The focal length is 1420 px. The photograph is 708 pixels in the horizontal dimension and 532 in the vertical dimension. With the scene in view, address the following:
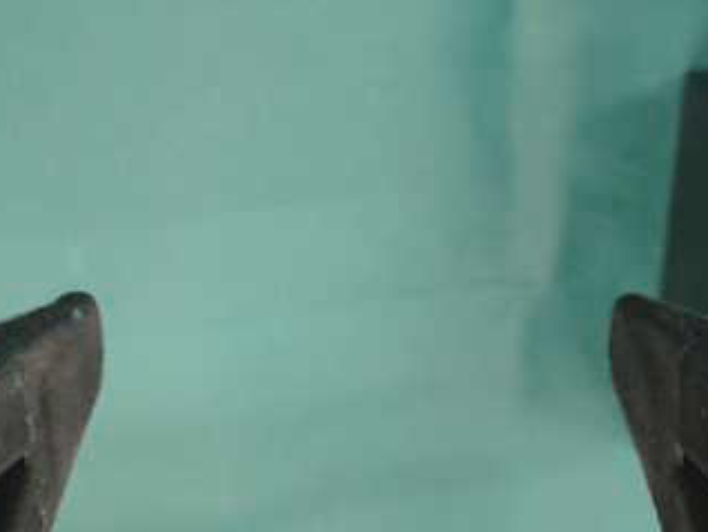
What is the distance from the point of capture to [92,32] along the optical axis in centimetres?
39.4

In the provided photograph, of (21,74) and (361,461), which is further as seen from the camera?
(361,461)

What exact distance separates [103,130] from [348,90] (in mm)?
72

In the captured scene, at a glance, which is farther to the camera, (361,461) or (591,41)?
(361,461)

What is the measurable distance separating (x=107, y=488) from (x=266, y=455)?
5.4 centimetres

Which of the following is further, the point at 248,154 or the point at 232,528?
the point at 232,528

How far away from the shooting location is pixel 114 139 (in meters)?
0.410

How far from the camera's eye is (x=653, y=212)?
44.7 cm

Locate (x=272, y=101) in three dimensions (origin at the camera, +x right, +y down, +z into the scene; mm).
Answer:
(-24, -48, 411)

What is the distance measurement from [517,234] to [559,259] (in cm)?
1.7

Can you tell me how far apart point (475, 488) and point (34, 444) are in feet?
1.171

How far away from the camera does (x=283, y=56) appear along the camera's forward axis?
15.96 inches

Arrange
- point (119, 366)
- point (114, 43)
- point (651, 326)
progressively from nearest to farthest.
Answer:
1. point (651, 326)
2. point (114, 43)
3. point (119, 366)

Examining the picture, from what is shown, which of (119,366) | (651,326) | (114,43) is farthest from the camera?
(119,366)

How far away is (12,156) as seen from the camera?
0.409 m

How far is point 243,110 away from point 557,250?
0.363 ft

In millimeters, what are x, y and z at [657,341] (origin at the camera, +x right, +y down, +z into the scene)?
(31, 8, 144)

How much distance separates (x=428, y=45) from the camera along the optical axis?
410 millimetres

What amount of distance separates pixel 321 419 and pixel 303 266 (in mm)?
58

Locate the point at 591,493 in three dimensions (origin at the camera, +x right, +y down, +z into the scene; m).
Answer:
(0.083, 0.080, 0.497)

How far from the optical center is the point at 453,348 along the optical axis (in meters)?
0.460

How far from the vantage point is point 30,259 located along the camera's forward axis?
0.425 m

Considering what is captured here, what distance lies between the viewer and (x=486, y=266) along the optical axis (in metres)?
0.447
